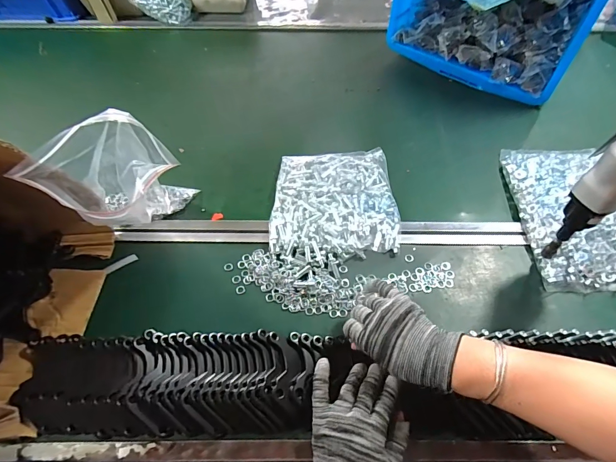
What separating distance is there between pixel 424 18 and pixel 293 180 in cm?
51.5

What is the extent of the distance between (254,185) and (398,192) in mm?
251

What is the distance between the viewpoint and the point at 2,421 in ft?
1.458

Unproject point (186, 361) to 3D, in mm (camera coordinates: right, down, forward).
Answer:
(-147, 160, 462)

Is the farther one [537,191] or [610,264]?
[537,191]

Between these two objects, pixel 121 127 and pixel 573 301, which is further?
pixel 573 301

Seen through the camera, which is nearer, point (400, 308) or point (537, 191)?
point (400, 308)

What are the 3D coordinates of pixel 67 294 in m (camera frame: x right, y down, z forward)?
(-0.342, 0.091, 0.556)

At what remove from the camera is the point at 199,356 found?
460mm

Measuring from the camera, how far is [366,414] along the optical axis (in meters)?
0.383

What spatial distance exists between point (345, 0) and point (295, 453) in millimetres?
1106

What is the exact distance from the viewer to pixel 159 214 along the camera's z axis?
612 millimetres

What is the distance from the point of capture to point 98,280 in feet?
1.844

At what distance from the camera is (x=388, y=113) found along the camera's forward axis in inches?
28.69

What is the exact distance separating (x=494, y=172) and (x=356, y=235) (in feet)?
0.983

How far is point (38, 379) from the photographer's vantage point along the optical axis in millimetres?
474

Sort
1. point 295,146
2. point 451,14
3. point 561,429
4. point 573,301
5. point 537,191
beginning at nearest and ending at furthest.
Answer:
1. point 561,429
2. point 573,301
3. point 537,191
4. point 295,146
5. point 451,14

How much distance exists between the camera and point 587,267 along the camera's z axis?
0.489 m

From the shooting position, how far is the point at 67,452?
1.432ft

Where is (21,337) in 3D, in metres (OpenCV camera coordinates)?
(-0.372, 0.139, 0.512)

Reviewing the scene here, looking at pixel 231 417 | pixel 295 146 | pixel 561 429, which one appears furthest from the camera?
pixel 295 146

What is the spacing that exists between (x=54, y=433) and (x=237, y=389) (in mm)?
214

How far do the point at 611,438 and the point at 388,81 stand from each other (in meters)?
0.732
